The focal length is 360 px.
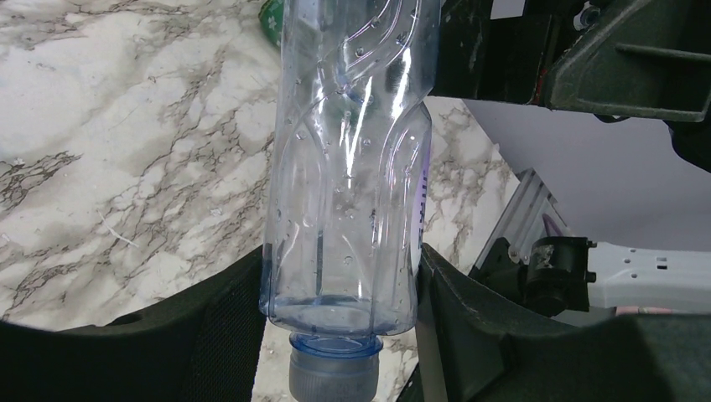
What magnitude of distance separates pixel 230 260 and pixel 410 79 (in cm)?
28.2

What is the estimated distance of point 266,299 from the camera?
0.112m

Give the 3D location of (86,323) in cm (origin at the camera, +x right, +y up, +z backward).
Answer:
(-20.2, -8.8, -26.7)

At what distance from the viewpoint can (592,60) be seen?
0.413 feet

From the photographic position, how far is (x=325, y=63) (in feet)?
0.361

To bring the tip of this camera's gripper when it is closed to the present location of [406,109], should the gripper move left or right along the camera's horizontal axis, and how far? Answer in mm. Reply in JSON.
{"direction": "right", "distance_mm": 22}

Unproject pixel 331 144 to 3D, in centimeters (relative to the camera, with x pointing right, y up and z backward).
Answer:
(-0.8, 1.8, -10.9)

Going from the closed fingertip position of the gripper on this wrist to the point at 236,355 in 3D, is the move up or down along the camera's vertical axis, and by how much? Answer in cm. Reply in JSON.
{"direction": "down", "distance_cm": 2.3}

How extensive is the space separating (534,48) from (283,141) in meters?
0.172

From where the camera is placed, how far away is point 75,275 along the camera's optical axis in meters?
0.272

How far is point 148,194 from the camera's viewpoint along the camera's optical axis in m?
0.319

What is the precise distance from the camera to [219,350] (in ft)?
0.280

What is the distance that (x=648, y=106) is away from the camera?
0.492ft

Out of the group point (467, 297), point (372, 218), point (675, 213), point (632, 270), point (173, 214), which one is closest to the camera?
point (467, 297)

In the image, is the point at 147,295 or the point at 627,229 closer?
the point at 147,295

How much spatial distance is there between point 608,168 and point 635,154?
0.157 ft

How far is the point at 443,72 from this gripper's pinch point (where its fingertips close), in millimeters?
133

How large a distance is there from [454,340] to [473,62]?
0.193 m

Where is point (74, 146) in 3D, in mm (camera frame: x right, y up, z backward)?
(-236, 49, -298)

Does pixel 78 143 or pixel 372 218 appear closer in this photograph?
pixel 372 218

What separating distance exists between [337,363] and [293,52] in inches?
3.82

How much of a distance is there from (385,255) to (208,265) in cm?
26.7

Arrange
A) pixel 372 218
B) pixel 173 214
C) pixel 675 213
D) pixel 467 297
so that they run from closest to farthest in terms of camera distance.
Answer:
pixel 467 297, pixel 372 218, pixel 173 214, pixel 675 213

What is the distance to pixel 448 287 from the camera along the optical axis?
9.6 cm

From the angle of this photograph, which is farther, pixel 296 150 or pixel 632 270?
pixel 632 270

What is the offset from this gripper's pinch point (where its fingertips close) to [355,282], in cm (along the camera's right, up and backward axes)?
(0.6, -0.4, 4.2)

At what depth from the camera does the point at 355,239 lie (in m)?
0.108
